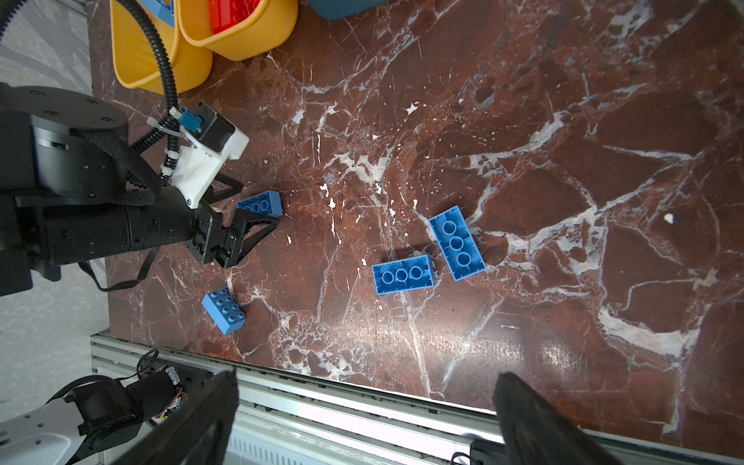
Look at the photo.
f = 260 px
Q: Looking from the camera, on which side of the blue lego at (218, 302) would you fail to find the blue brick at (455, 241), right or left?
A: left
Q: After rotating the image 180 degrees, is the blue lego at (218, 302) on the right or left of the blue brick at (455, 241)?
A: right
Q: When rendering a z-buffer whose values increase with distance from the camera, which has the smaller value, the blue lego at (218, 302) or the blue brick at (455, 241)?
A: the blue brick
